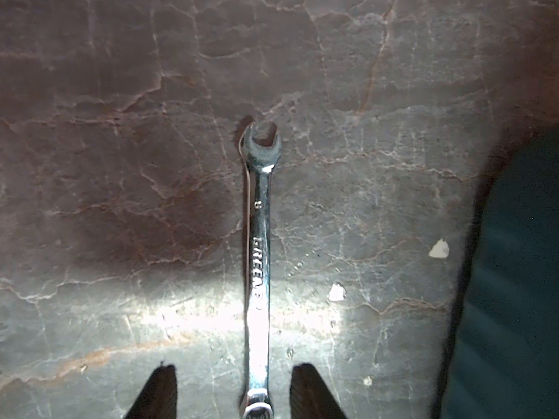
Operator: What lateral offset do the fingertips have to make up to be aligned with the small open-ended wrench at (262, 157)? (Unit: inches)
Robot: 0.4 inches right
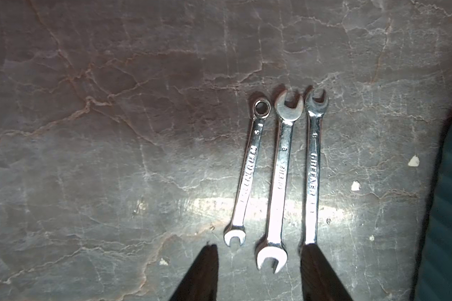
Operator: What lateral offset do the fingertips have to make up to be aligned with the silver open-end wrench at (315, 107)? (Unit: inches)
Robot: 1.4 inches right
